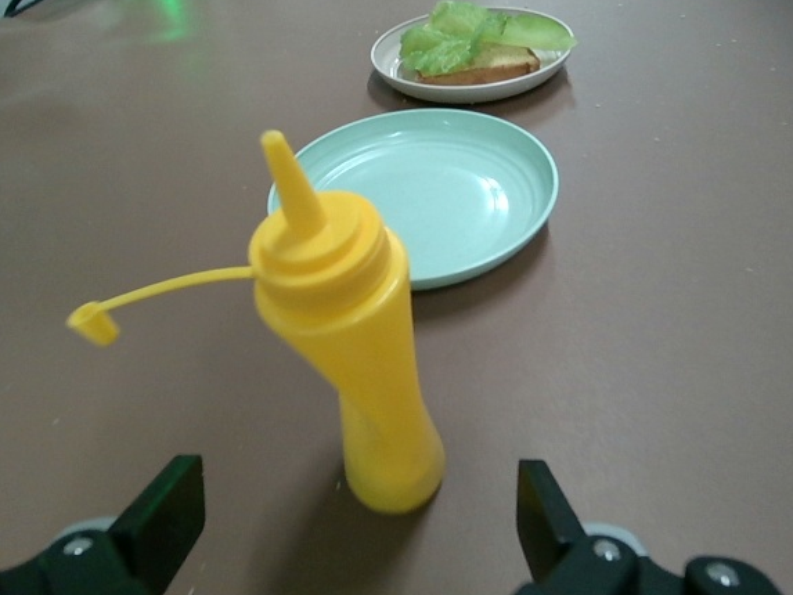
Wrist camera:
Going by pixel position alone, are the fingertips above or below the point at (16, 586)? Above
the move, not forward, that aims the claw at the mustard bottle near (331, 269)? Left by 0.7 centimetres; up by 6.4 centimetres
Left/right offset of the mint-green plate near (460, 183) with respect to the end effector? Right by 5.7 centimetres
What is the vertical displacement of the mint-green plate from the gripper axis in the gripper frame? Up by 10.0 centimetres
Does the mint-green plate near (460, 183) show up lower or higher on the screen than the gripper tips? Higher
